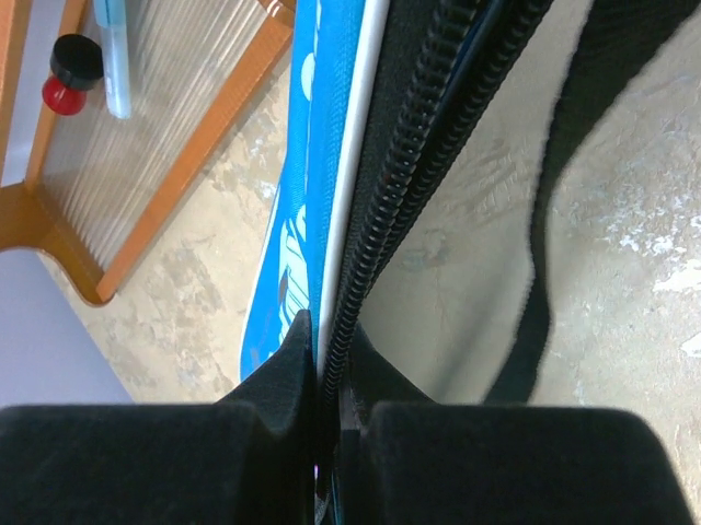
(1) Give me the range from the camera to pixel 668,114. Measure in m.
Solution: approx. 0.217 meters
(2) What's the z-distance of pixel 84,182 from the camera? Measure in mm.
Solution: approx. 540 millimeters
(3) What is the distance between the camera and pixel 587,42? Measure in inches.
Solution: approx. 8.8 inches
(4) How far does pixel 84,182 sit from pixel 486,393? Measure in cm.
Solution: approx. 48.9 centimeters
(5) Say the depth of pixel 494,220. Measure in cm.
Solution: approx. 28.3 centimeters
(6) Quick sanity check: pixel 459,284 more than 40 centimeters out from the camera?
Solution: no
